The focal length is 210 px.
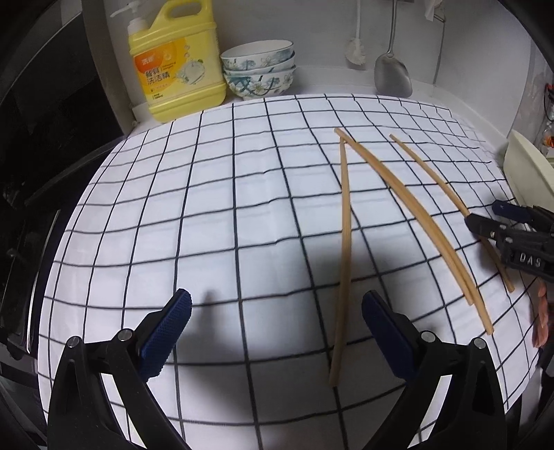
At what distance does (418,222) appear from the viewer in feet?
0.50

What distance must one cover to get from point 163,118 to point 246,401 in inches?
15.41

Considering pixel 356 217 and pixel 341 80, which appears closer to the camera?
pixel 356 217

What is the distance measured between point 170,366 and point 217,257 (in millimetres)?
84

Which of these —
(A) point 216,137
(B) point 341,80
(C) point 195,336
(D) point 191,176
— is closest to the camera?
(C) point 195,336

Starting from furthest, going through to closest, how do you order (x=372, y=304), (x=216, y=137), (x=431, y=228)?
(x=216, y=137) → (x=431, y=228) → (x=372, y=304)

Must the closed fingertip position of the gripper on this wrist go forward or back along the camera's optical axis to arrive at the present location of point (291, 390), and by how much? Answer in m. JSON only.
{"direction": "back", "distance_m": 0.037}

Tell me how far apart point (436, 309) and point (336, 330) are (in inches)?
3.08

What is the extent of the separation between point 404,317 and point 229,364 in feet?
0.32

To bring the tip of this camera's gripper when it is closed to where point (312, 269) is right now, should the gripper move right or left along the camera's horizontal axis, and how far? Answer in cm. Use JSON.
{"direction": "right", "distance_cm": 2.4}

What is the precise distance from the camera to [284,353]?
0.11m

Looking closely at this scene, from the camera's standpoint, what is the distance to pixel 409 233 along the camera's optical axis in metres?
0.15

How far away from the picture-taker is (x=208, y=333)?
0.12 metres

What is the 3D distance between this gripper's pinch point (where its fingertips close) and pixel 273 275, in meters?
0.009

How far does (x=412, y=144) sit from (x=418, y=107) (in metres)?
0.14

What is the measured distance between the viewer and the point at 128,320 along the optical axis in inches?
4.65

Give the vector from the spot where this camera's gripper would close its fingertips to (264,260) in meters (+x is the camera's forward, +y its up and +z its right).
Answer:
(0.013, 0.015, -0.009)

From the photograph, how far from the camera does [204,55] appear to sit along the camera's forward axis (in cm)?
22.5

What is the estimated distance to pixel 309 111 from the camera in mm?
259

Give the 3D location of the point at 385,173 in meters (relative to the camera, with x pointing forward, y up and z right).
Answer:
(0.187, 0.057, 0.108)

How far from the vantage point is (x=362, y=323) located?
4.47 inches

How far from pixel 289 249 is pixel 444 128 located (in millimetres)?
369

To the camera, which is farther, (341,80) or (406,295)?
(341,80)

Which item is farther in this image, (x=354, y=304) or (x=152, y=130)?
(x=152, y=130)

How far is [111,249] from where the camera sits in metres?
0.15

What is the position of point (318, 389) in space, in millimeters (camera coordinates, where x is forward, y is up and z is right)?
(93, -88, 23)

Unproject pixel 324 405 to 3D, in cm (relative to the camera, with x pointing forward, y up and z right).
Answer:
(8.6, -9.6, 2.6)
